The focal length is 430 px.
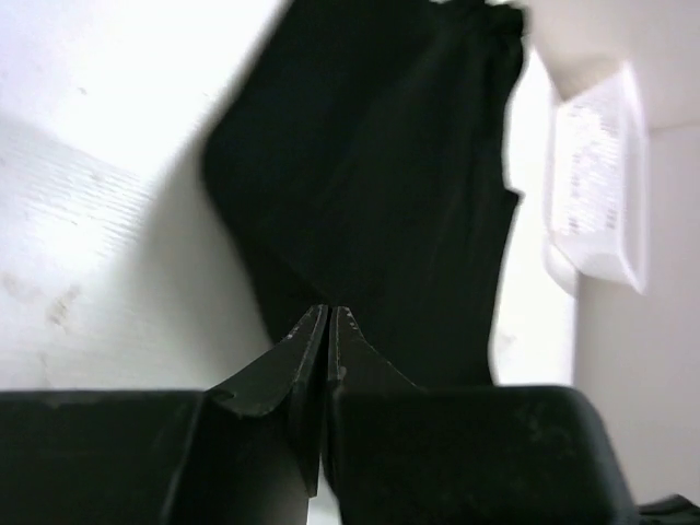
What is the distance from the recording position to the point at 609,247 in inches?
25.18

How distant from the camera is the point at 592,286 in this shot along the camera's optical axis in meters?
0.837

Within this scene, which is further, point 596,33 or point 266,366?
point 596,33

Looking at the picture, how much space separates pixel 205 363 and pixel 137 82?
0.159 m

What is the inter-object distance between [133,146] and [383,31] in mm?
261

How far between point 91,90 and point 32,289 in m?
0.100

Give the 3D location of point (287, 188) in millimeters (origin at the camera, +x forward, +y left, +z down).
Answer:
(289, 37, -54)

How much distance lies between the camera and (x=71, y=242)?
7.86 inches

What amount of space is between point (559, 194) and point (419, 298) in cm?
47.8

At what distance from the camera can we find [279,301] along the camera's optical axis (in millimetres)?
286

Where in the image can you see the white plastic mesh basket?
(596,175)

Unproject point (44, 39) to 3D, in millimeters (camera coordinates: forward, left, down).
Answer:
(194, 137, -105)

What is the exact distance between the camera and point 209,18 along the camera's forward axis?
25.6 centimetres

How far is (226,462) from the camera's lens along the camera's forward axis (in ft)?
0.132

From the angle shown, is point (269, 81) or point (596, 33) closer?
point (269, 81)

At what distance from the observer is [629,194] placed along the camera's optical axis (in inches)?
32.75

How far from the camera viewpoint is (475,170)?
1.644 ft

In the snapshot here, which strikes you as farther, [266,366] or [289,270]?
[289,270]
